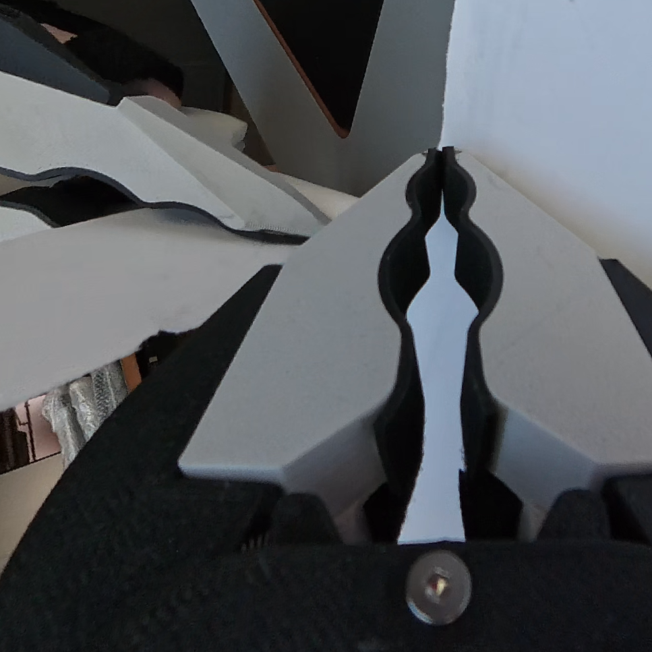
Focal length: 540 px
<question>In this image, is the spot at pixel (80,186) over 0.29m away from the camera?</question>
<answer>no</answer>
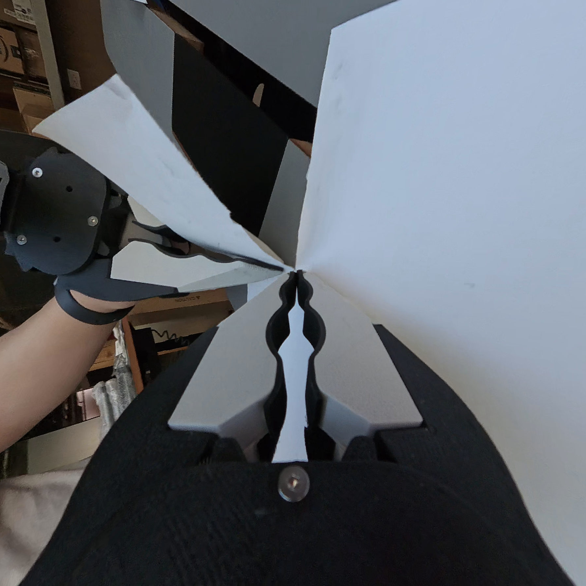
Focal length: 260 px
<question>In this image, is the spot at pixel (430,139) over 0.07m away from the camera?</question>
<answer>yes</answer>
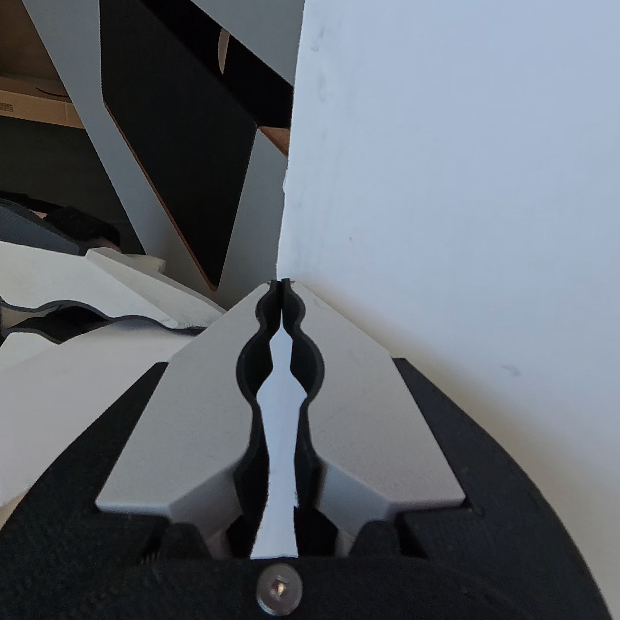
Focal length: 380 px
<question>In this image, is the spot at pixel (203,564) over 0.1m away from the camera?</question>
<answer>no</answer>
